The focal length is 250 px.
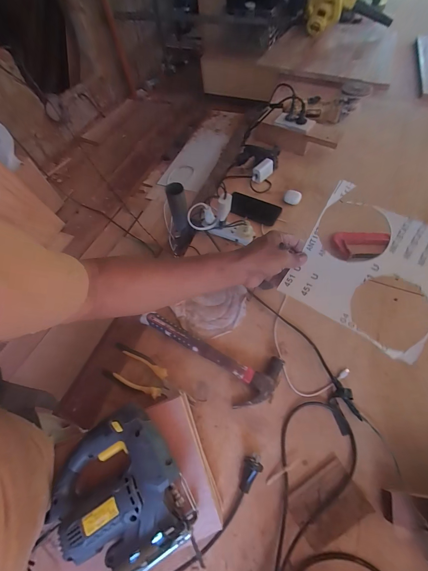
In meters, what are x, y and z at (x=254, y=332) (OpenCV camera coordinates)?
(0.091, 0.106, 0.565)

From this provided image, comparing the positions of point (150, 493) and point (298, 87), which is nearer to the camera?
point (150, 493)

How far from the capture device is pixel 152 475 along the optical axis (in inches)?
14.30

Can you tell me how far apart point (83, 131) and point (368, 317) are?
8.829 feet

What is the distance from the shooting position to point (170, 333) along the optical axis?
557 mm

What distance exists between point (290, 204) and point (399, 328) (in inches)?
16.63

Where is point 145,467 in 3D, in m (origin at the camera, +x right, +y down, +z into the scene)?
(-0.101, 0.267, 0.367)

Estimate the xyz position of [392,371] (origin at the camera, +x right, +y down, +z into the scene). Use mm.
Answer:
(372, 179, 521)

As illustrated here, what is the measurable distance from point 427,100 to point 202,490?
4.591ft

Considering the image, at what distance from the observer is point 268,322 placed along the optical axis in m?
0.575

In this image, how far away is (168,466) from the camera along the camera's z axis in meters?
0.376

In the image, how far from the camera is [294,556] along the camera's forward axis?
39.5 centimetres

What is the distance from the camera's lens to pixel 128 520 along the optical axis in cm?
34.3

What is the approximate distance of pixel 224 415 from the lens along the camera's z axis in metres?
0.500

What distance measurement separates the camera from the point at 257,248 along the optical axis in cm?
36.4

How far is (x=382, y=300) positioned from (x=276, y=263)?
390 millimetres

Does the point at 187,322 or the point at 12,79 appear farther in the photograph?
the point at 12,79

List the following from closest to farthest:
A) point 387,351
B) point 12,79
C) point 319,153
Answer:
point 387,351 → point 319,153 → point 12,79

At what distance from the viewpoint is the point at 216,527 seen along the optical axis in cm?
38.5

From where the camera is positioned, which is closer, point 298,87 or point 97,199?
point 298,87

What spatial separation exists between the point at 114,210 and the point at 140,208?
195mm

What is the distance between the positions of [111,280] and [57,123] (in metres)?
2.462

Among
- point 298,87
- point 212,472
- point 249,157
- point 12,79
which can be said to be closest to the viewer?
point 212,472
